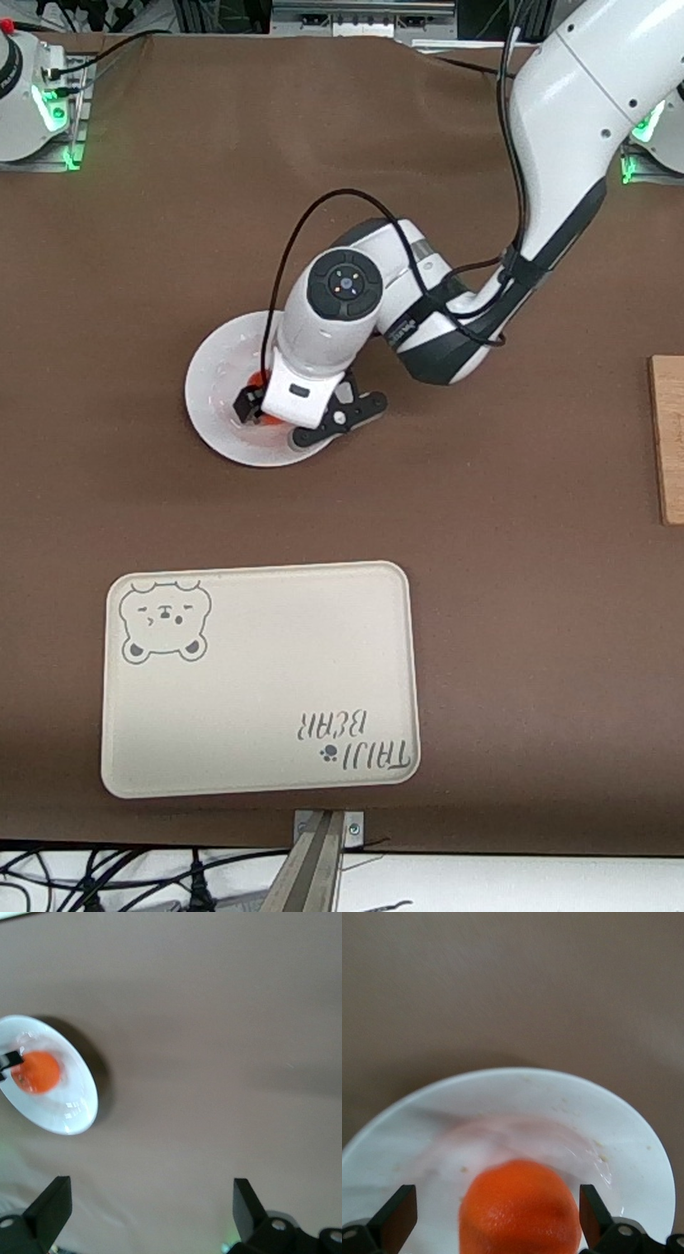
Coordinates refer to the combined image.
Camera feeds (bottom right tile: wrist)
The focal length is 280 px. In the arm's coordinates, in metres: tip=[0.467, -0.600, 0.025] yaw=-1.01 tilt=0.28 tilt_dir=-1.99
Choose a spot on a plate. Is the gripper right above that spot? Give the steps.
Plate: at (499, 1111)
Going straight down, the gripper lands at: (498, 1190)
Offset right in the picture ≈ 0.004 m
Offset up in the picture ≈ 0.044 m
Picture right, in the arm's axes = (cos(yaw), sin(yaw)) = (cos(-1.01), sin(-1.01)) = (0.532, -0.847)
Picture up, in the arm's axes = (-sin(yaw), cos(yaw)) = (0.847, 0.532)
Move = offset right · picture right + offset up · picture up = 0.004 · (0.532, -0.847) + 0.044 · (0.847, 0.532) = (0.039, 0.020) m
New position = tip + move = (0.467, -0.600) + (0.039, 0.020) = (0.506, -0.580) m
Distance to move = √(0.039² + 0.020²) = 0.044 m
Lined up (within 0.02 m)? 0.044 ≥ 0.02, so no
